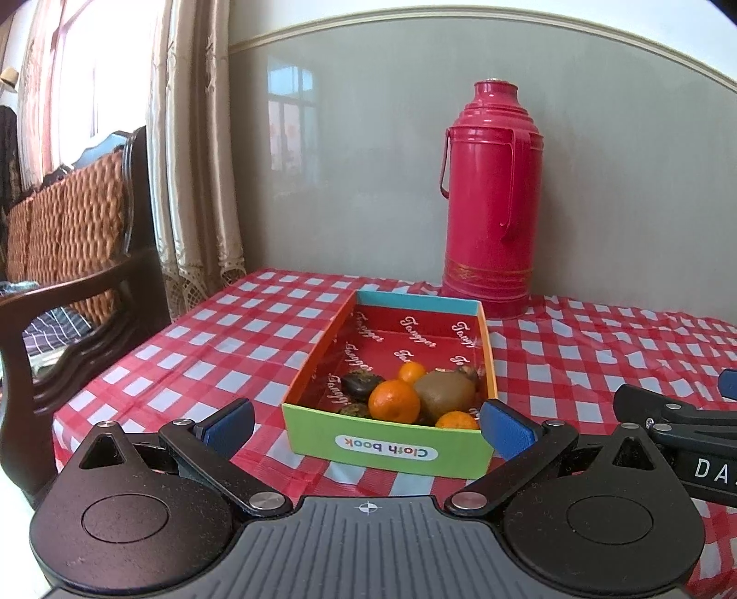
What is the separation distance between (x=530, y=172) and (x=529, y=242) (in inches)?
4.20

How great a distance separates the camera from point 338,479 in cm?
24.7

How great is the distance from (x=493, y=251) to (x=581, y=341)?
0.18 m

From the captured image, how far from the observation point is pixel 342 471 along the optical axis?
25.4 centimetres

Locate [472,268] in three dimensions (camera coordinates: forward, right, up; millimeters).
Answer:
(478, 150, 72)

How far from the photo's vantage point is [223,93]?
1.804ft

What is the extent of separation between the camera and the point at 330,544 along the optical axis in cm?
4.9

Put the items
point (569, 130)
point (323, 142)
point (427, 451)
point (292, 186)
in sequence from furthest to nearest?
point (292, 186) > point (323, 142) > point (569, 130) > point (427, 451)

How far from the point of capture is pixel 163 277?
2.185 ft

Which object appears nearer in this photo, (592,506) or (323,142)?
(592,506)

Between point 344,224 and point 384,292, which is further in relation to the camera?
point 344,224

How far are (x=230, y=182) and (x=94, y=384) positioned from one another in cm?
48.6

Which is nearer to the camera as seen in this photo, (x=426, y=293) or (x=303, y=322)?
(x=303, y=322)

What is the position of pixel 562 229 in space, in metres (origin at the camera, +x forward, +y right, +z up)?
(0.534, 0.348, 0.161)

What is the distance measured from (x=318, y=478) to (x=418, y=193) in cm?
51.3

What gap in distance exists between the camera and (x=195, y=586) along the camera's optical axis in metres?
0.04

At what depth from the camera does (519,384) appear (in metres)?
0.35

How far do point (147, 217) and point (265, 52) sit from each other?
1.535 feet

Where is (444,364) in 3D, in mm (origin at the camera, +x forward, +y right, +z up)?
(390, 88, -52)

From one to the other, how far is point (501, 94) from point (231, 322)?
51.9 centimetres

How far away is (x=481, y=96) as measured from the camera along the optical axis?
399mm

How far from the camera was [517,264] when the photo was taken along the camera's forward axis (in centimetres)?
46.1

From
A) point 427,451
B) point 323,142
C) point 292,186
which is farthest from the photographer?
point 292,186
